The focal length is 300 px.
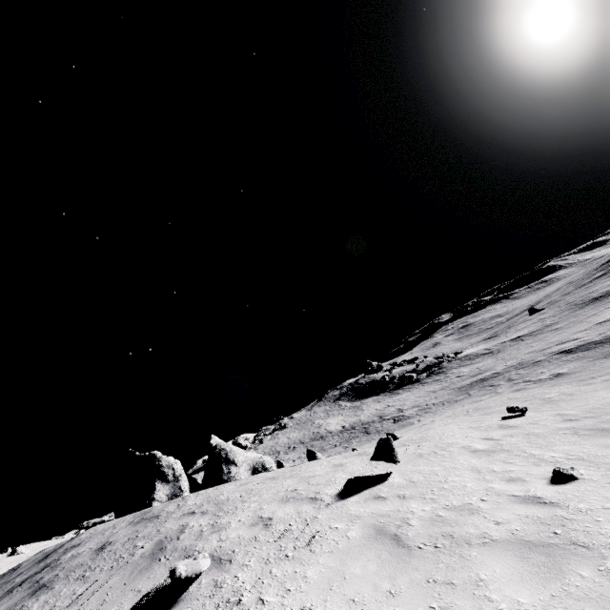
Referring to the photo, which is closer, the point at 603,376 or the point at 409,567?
the point at 409,567

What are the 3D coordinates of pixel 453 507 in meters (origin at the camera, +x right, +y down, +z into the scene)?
(2.19, 2.99, 4.50)

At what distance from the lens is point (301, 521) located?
5.20 m

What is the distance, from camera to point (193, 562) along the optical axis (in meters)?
4.09

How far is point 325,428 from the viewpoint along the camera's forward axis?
1273 inches

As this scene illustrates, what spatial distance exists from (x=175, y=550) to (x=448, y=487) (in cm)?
481

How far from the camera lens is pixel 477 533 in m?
3.72

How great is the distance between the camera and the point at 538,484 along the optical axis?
466 centimetres

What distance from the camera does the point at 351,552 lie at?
13.1ft

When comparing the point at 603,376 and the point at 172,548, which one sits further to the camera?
the point at 603,376

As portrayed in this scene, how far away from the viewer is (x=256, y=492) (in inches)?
288

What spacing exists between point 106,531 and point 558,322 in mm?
40606

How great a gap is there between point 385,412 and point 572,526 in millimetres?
26980

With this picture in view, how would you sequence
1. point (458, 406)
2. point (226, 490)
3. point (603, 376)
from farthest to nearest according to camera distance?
point (458, 406) → point (603, 376) → point (226, 490)

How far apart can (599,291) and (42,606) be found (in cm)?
5145

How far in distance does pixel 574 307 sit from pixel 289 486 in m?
43.6

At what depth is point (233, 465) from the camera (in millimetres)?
14047

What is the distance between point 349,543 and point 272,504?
2.60 metres

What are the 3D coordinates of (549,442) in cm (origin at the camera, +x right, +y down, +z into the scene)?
(539, 304, 672)

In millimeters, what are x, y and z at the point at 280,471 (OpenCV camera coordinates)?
(-867, 5935, 10883)

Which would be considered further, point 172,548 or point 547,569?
point 172,548

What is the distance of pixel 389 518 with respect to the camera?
4664mm

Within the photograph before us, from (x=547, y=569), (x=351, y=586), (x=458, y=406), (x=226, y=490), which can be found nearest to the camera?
(x=547, y=569)
